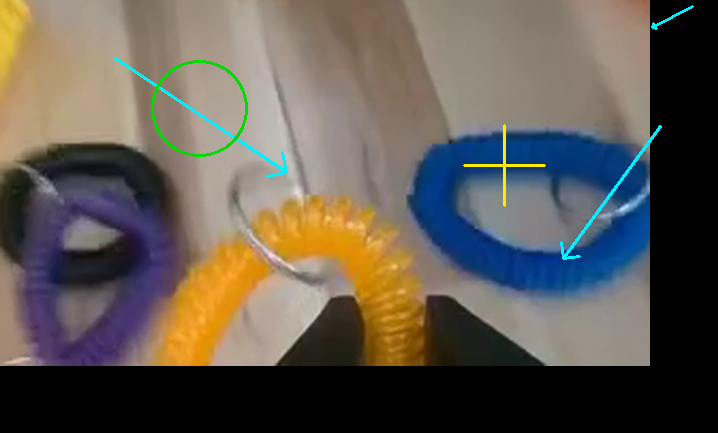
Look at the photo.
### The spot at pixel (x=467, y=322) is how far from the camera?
~9.4 centimeters

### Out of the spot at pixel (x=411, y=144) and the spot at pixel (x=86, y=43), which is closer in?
the spot at pixel (x=411, y=144)

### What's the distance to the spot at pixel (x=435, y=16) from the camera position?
~20.9 centimeters

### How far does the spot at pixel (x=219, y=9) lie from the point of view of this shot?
~23.0 centimeters

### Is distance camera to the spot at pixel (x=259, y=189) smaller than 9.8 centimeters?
no

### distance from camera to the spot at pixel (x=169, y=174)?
~21.0 centimeters

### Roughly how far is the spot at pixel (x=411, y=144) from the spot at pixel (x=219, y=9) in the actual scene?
~8.3 centimeters

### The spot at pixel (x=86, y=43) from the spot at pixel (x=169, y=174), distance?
~6.3 centimeters

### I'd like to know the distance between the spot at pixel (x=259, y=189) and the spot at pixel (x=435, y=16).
~7.4 centimeters

